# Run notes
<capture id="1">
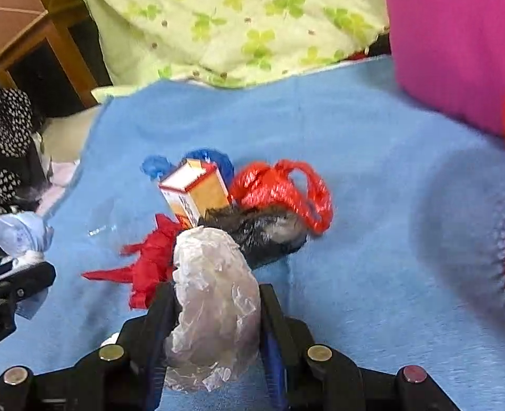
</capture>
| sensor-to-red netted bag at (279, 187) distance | 30.5cm. |
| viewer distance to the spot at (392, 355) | 20.4cm. |
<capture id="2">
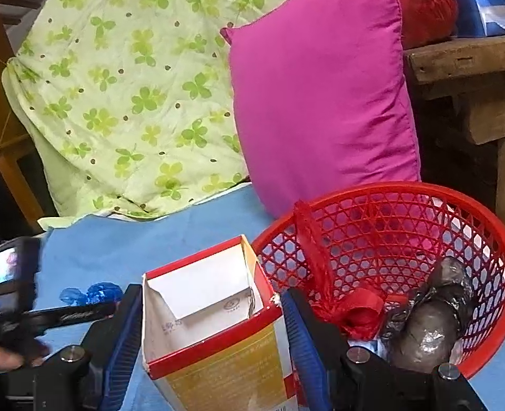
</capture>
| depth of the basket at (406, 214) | 32.1cm. |
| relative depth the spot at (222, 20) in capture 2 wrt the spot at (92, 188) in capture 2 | -36.5cm. |
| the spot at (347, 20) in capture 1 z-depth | 73.6cm. |
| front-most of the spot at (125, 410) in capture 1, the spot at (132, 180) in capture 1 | The spot at (125, 410) in capture 1. |
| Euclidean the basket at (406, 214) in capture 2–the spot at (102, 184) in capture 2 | 99.3cm. |
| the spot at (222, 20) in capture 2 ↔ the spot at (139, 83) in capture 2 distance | 42.8cm. |
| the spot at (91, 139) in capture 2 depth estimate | 104.5cm. |
